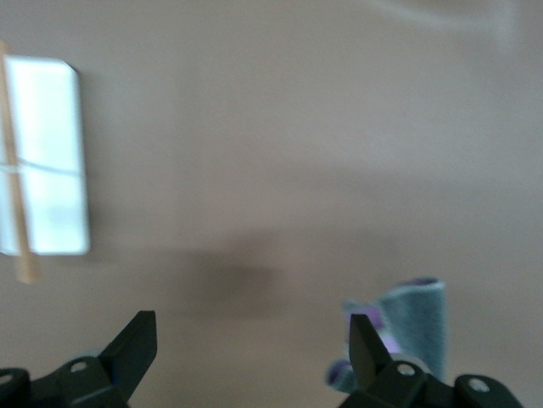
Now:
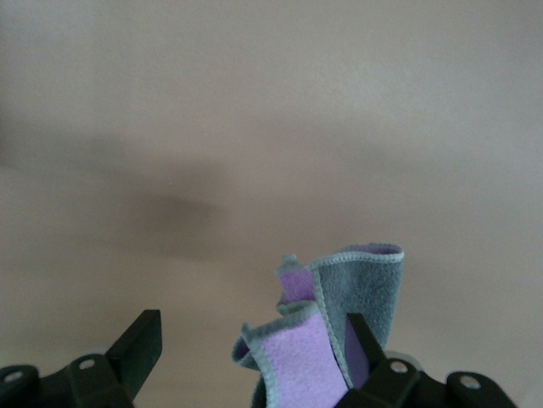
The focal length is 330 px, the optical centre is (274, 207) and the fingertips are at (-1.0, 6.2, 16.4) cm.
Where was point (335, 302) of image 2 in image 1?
[399, 326]
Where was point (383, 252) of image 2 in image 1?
[425, 282]
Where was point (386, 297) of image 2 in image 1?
[436, 318]
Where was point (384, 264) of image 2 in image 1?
[430, 293]
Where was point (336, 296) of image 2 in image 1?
[398, 322]
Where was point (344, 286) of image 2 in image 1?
[403, 314]
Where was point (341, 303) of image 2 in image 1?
[403, 327]
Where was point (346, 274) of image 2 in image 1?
[403, 304]
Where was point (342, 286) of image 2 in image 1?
[401, 314]
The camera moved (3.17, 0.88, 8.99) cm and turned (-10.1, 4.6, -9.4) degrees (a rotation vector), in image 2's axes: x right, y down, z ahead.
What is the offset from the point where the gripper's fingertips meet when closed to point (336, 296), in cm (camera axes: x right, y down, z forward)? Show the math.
Match in image 1: (398, 322)
Lens distortion: small, but the shift is too small to rely on once the turn is undone
Depth ≈ 19.4 cm
Right of the camera = (x − centre x) × depth / focal length = (336 − 274) × 19.4 / 330 = 3.6 cm
Down from the camera = (y − centre y) × depth / focal length = (296 − 207) × 19.4 / 330 = 5.2 cm
Offset = (right, down, depth) − fingertips = (3.6, 5.2, 19.4) − (-1.0, 6.2, 16.4) = (4.6, -1.0, 3.0) cm
Between the fingers? no
